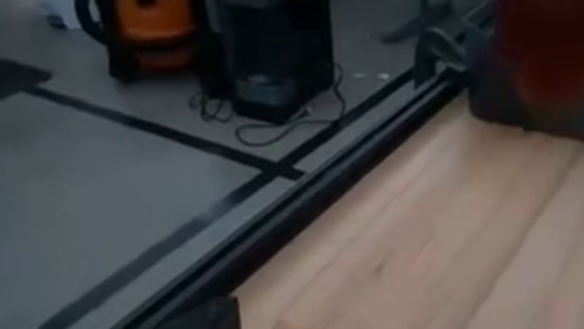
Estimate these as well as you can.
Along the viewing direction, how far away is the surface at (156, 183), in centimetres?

Roughly 208.6 centimetres.

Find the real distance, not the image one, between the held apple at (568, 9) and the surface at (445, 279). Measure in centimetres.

Roughly 16.0 centimetres.

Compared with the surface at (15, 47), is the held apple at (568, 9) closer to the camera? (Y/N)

Y.

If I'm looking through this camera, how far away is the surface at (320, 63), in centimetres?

Roughly 252.3 centimetres.

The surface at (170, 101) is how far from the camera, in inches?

Roughly 104.6 inches.

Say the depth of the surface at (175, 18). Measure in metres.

Roughly 2.669 metres.

